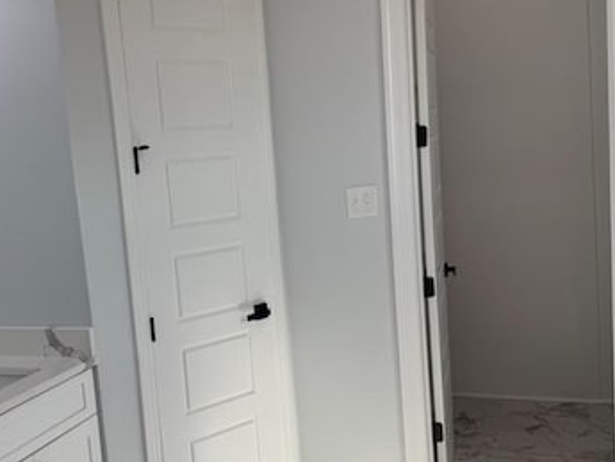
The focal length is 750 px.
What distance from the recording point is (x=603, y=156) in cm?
397

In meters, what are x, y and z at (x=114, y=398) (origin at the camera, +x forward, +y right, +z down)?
(2.46, -0.65, 0.56)

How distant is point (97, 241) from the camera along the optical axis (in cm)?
240

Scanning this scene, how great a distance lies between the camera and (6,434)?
1.94 metres

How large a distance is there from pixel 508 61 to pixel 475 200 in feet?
2.41

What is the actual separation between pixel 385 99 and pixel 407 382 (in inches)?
42.4

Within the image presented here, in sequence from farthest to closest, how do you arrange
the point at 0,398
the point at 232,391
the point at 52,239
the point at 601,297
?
the point at 601,297
the point at 232,391
the point at 52,239
the point at 0,398

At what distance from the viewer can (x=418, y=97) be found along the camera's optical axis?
113 inches

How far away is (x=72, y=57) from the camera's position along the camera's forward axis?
91.8 inches

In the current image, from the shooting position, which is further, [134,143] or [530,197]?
[530,197]

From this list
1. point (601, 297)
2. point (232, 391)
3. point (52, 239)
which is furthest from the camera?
point (601, 297)

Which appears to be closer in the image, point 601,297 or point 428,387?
point 428,387

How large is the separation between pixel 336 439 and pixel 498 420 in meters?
1.28

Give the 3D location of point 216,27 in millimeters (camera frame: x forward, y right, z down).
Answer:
(2743, -334, -742)

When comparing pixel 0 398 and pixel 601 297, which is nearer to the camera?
pixel 0 398

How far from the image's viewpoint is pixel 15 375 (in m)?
2.31

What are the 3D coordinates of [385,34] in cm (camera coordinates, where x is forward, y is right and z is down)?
(280, 28, -71)

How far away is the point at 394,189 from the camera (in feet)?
9.35

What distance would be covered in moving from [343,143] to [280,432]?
117 cm

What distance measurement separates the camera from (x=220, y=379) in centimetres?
277

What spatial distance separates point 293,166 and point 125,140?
726 mm

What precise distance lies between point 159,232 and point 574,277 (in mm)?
2433

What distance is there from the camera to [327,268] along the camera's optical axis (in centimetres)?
296
